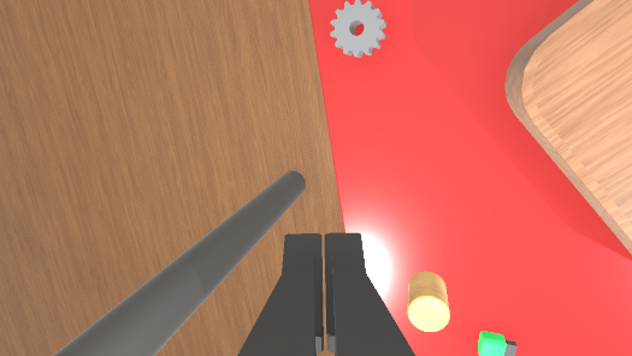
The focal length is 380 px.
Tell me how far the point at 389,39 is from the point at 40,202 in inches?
68.17

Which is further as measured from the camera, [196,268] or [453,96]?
[196,268]

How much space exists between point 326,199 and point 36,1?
1217 mm

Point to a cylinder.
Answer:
(427,302)

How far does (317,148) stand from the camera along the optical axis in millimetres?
1196

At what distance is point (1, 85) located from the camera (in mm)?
1437

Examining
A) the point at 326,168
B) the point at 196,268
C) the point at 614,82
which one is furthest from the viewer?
the point at 326,168

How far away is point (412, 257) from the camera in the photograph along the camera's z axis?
326 mm

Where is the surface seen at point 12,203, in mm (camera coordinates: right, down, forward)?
(-1251, 105, 1585)

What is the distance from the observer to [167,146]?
4.359 feet

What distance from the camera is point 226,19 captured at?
1155mm

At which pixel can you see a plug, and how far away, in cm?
(496, 346), 31.4 cm

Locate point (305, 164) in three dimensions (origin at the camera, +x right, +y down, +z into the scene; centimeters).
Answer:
(-3.4, -4.6, 122.0)

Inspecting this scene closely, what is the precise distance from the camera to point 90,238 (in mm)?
1530

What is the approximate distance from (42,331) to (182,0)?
1594 millimetres

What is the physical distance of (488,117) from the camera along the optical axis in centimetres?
28.1

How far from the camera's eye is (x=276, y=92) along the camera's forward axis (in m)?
1.179

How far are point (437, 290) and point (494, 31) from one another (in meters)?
0.200

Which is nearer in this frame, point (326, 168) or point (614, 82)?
point (614, 82)

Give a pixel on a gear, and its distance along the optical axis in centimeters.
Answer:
(350, 23), 26.5 centimeters
